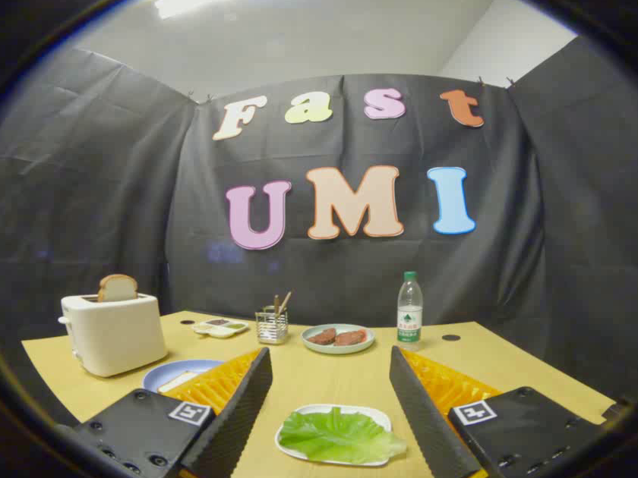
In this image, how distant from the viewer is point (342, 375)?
0.44 m

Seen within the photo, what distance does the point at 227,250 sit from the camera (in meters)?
1.05

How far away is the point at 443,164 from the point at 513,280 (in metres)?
0.60

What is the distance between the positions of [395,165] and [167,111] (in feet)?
4.02

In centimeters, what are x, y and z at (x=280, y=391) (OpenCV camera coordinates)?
(-7.8, 31.5, 37.1)

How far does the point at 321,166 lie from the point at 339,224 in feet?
0.95

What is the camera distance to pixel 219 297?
1020 mm

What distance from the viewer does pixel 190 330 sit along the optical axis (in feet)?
2.37

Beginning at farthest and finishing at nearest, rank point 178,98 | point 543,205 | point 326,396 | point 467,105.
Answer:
point 178,98, point 467,105, point 543,205, point 326,396

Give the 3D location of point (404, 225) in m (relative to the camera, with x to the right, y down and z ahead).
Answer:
(0.316, -0.060, 0.887)

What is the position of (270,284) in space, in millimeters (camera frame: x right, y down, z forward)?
(-199, 211, 985)

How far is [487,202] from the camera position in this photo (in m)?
0.80

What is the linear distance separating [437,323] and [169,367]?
85.5 cm

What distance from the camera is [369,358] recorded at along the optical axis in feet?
1.70

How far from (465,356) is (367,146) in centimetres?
91.6

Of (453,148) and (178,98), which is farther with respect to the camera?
(178,98)

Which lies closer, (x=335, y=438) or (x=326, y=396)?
(x=335, y=438)

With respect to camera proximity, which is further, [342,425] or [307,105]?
[307,105]

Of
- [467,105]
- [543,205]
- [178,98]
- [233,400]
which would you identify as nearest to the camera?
[233,400]

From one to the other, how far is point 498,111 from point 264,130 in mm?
1134

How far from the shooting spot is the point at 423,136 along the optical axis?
89.5 centimetres

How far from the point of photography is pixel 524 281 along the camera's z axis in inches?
28.16

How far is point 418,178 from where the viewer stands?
0.89m
